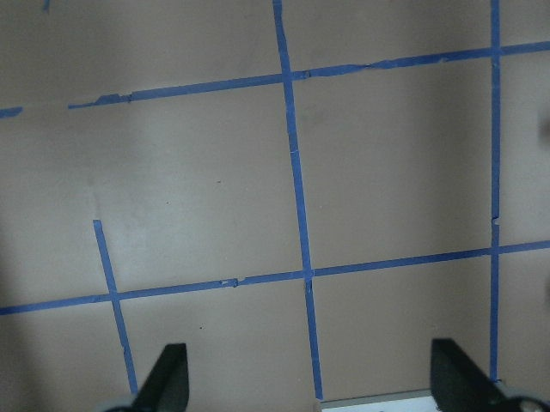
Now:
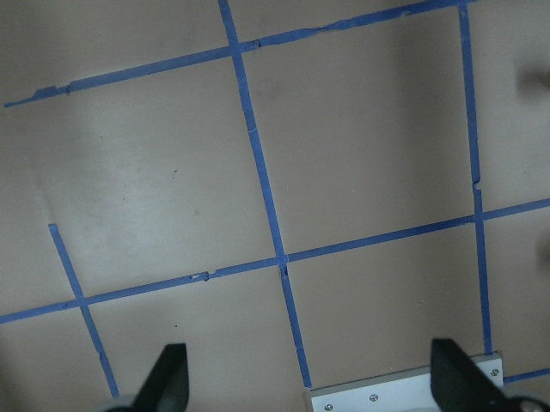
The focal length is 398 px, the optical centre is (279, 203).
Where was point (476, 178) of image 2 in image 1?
[495, 214]
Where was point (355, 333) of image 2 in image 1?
[368, 350]
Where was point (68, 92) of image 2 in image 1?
[129, 100]
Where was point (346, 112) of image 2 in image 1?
[382, 142]
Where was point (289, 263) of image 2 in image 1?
[314, 278]
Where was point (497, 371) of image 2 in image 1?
hidden
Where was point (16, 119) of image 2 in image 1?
[78, 121]
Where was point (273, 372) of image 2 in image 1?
[287, 382]
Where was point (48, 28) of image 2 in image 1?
[119, 42]
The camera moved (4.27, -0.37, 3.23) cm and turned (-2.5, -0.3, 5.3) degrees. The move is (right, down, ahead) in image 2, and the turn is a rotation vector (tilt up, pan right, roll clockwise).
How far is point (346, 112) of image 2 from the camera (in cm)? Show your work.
Same point in image 1: (382, 142)
Lens distortion: small
With the camera's turn undone = (382, 142) rotated by (2.5, 0.3, -5.3) degrees = (378, 115)
Shift in x = 378 − 346 = 32 px
Pixels from centre = 378 − 279 = 99 px
Depth = (focal length × move right − pixels from centre × move ahead) ÷ shift = (398 × 4.27 − 99 × 3.23) ÷ 32 = (1699.46 − 319.77) ÷ 32 = 1379.69 ÷ 32 = 43.1 cm
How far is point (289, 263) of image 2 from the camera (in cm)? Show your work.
Same point in image 1: (314, 278)
Lens distortion: small
With the camera's turn undone = (314, 278) rotated by (2.5, 0.3, -5.3) degrees = (322, 257)
Shift in x = 322 − 289 = 33 px
Pixels from centre = 322 − 279 = 43 px
Depth = (focal length × move right − pixels from centre × move ahead) ÷ shift = (398 × 4.27 − 43 × 3.23) ÷ 33 = (1699.46 − 138.89) ÷ 33 = 1560.57 ÷ 33 = 47.3 cm
